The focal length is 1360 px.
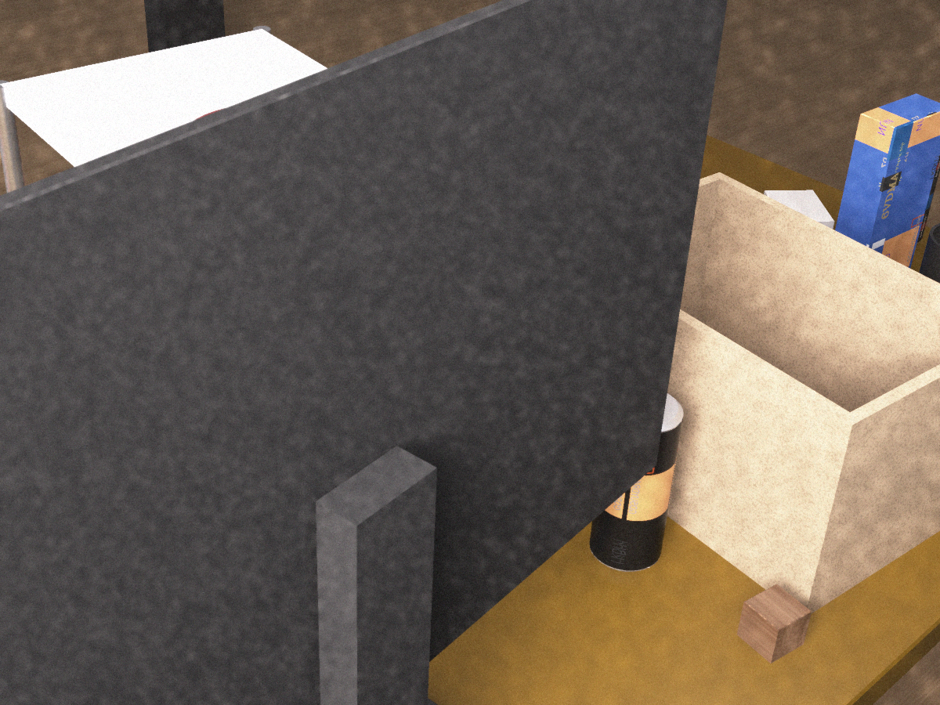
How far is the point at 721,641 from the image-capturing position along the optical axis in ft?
3.08

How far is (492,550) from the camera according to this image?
2.546ft

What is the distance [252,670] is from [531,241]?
245mm

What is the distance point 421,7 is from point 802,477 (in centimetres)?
362.1

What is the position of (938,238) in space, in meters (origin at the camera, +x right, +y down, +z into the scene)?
(0.437, -0.106, 1.273)

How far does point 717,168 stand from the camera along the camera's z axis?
1564mm

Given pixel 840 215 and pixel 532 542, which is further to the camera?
pixel 840 215

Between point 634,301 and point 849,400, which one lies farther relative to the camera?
point 849,400

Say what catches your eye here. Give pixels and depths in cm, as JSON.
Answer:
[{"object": "box", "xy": [891, 176], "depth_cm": 125.2}]

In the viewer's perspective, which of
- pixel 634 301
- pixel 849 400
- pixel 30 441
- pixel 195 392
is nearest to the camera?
pixel 30 441

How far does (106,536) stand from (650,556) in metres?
0.55

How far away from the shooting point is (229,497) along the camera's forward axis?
56.2 cm

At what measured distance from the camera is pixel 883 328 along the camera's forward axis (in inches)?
41.99

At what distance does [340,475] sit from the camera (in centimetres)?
62.2

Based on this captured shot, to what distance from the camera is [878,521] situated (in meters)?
0.96

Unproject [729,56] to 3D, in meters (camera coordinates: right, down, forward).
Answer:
(0.779, -0.889, 4.089)

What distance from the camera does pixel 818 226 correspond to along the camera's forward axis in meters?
1.09

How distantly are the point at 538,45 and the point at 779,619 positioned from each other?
0.47m
